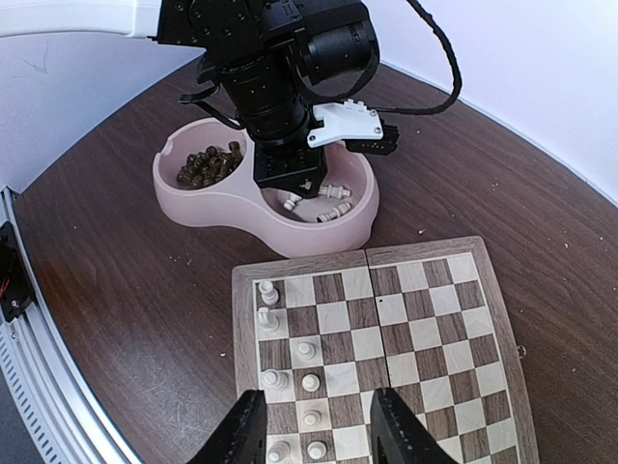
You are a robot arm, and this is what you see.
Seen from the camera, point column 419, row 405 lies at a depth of 26cm.
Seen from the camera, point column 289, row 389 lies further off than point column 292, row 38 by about 7cm.
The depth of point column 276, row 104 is 25cm.
